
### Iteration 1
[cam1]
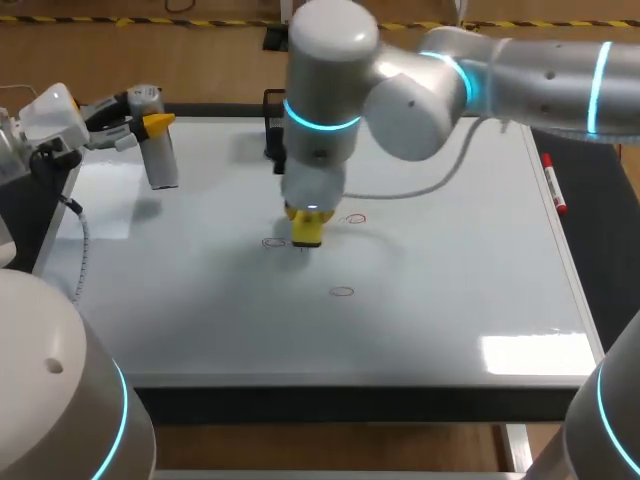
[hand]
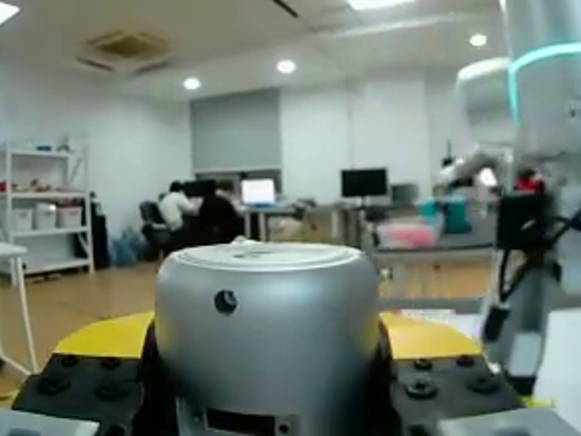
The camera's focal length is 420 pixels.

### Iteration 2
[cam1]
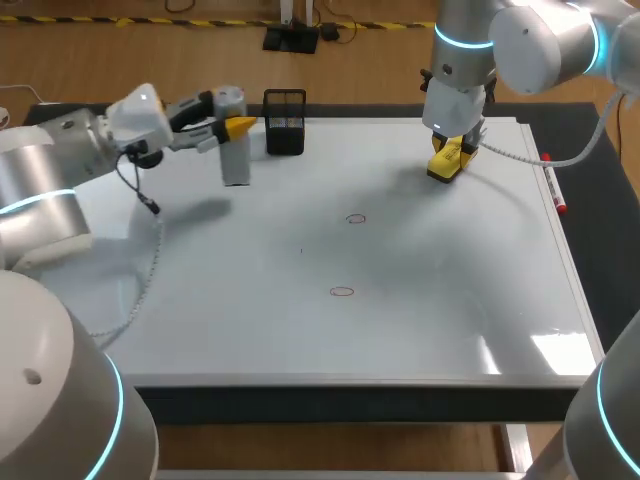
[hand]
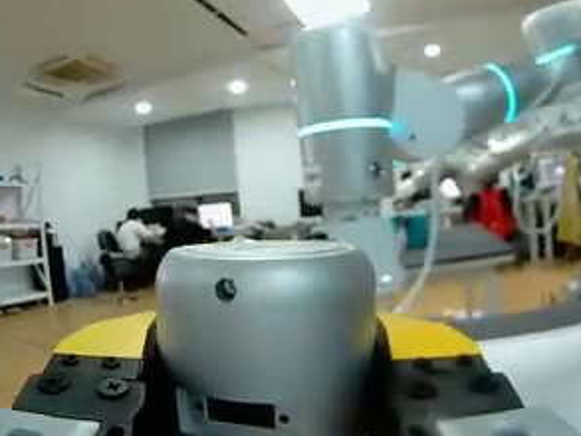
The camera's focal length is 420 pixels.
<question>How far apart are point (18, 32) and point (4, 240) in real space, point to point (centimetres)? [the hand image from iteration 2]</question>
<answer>about 233 centimetres</answer>
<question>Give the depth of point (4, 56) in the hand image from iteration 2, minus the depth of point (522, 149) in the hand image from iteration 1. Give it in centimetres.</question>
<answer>288 centimetres</answer>
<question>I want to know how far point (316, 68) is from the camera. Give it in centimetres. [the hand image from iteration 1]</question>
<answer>about 501 centimetres</answer>
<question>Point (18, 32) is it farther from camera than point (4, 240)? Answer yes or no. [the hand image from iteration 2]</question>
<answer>no</answer>
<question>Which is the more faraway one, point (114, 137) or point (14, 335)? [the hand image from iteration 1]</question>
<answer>point (114, 137)</answer>
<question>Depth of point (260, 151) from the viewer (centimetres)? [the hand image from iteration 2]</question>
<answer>about 549 centimetres</answer>
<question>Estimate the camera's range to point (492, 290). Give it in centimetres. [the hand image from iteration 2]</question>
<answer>about 147 centimetres</answer>
